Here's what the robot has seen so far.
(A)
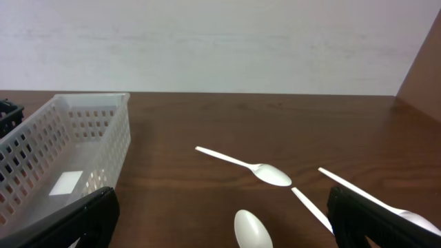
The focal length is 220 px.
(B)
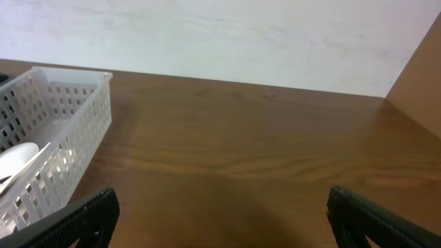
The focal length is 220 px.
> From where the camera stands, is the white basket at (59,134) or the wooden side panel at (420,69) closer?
white basket
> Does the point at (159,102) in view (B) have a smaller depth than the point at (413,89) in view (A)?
yep
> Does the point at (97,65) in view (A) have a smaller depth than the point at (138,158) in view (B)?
nope
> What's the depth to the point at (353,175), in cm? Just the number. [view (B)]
36.6
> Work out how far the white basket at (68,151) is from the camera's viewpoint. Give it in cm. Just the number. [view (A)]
37.4
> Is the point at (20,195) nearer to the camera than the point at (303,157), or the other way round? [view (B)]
point at (20,195)
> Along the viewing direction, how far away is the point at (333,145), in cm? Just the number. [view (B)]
43.0
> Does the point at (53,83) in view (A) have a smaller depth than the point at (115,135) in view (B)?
nope
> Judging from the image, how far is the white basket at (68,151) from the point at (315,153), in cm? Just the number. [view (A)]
42.8
